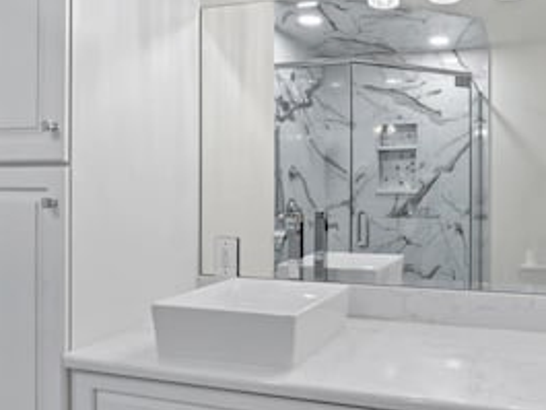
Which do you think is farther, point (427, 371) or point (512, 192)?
point (512, 192)

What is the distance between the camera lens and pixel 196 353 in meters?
1.48

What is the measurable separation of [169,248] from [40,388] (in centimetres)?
54

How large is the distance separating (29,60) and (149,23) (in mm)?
387

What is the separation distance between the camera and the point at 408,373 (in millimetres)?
1300

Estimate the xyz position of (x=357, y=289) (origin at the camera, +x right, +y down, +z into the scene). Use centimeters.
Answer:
(28, 27, 187)

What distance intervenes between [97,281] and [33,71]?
572mm

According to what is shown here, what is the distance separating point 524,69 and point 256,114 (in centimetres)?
90

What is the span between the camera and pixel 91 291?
1677 millimetres

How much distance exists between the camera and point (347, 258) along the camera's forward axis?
1.91 metres

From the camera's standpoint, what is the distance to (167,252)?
197 cm

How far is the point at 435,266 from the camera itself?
5.79 feet

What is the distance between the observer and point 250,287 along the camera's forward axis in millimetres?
1926

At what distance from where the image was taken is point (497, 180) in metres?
1.69

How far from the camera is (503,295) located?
65.3 inches

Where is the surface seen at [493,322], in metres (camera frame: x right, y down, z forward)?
(0.66, 0.35, 1.67)

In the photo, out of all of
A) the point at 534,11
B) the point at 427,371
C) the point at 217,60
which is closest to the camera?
the point at 427,371

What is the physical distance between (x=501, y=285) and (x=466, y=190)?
0.30 metres

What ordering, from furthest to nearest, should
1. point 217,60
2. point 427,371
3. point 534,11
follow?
1. point 217,60
2. point 534,11
3. point 427,371

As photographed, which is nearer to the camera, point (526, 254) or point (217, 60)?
point (526, 254)

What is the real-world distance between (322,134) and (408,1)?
510 millimetres

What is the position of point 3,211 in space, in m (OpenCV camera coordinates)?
(-0.69, 0.01, 1.69)
